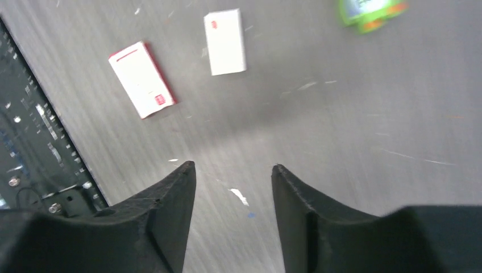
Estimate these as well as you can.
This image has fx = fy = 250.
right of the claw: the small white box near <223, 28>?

nope

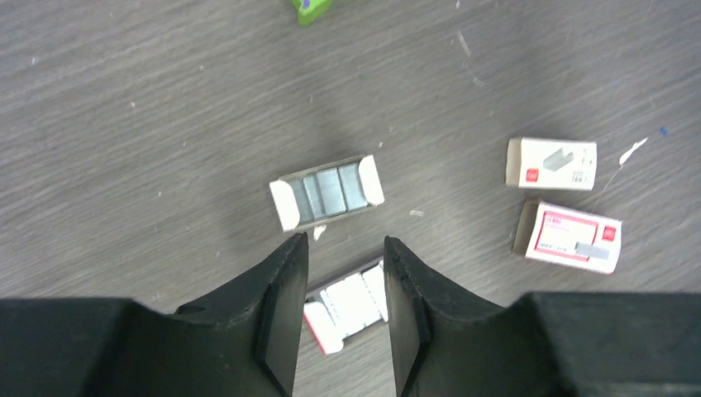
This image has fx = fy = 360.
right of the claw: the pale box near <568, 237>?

yep

